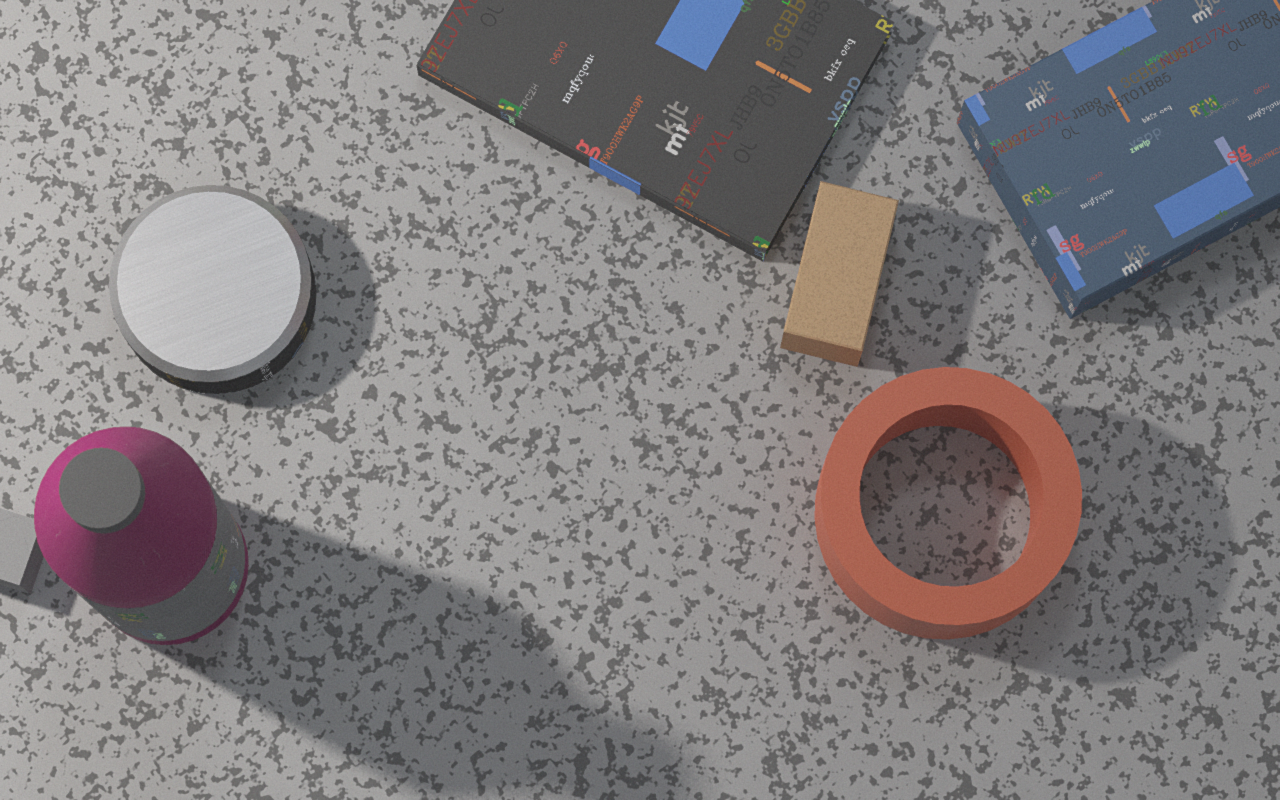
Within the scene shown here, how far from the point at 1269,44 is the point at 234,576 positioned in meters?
0.492

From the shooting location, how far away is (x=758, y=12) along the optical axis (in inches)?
58.82

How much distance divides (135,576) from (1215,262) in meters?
0.491

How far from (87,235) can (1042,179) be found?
1.345 ft

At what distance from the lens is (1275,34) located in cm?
147.2

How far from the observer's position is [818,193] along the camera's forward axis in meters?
1.461

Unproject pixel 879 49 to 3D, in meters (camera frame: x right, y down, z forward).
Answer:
(0.104, -0.153, 1.507)

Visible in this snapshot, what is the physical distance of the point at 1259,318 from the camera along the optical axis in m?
1.486

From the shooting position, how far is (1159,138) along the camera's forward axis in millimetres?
1463

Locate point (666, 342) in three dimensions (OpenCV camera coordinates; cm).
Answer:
(1.1, -2.5, 148.3)

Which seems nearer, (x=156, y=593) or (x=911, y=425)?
(x=156, y=593)

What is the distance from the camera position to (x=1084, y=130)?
1464 mm

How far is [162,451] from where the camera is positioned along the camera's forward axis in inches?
52.05

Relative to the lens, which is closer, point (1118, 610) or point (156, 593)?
point (156, 593)

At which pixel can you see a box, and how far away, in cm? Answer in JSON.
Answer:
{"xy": [839, 274], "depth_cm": 145.4}

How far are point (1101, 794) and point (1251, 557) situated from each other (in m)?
0.120

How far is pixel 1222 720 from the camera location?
4.767ft
